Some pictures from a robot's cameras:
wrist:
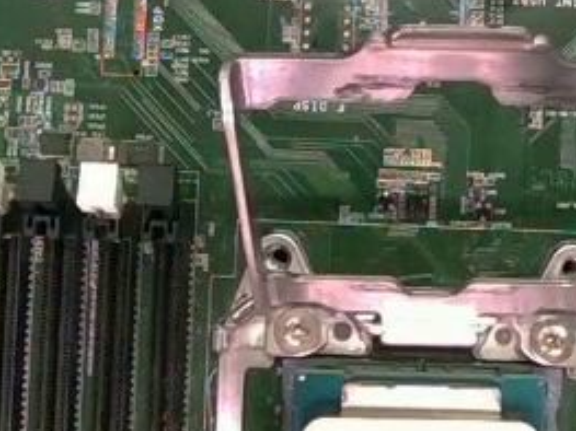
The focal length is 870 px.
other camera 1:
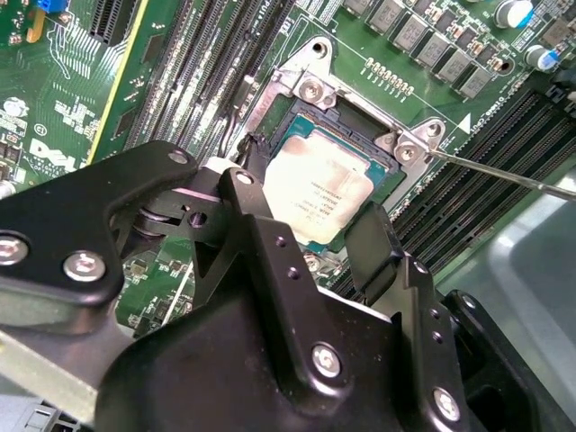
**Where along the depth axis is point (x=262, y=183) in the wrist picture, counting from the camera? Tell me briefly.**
Depth: 168 millimeters.

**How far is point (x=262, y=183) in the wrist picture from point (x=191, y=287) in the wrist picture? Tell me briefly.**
About 24 millimeters, straight-line.

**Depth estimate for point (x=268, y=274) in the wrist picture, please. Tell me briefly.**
Estimated at 162 millimeters.

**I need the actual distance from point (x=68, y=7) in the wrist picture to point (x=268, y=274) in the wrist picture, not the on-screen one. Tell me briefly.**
approx 65 millimeters

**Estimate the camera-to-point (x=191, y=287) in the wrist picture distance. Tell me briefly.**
Somewhere near 169 millimeters.

